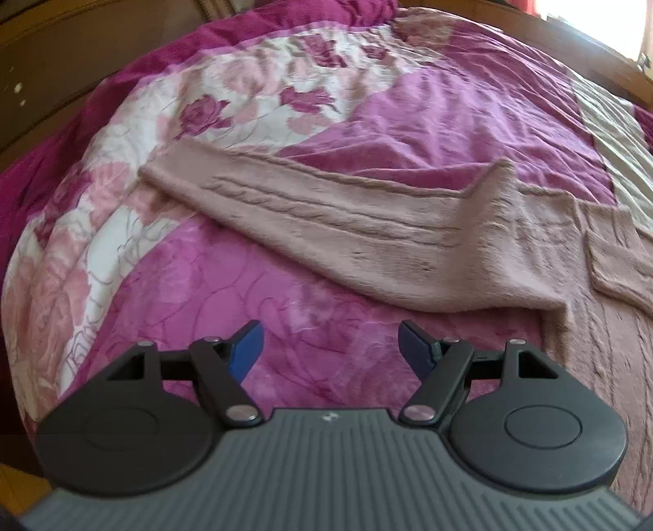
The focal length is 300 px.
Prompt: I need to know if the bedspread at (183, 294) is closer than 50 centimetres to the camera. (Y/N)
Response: Y.

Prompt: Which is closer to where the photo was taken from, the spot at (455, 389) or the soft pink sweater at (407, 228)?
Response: spot at (455, 389)

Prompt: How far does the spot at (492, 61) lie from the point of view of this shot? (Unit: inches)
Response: 25.4

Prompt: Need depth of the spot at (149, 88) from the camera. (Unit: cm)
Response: 32.4

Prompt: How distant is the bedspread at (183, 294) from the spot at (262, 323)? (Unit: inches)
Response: 2.3

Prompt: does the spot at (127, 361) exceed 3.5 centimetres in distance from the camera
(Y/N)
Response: Y.

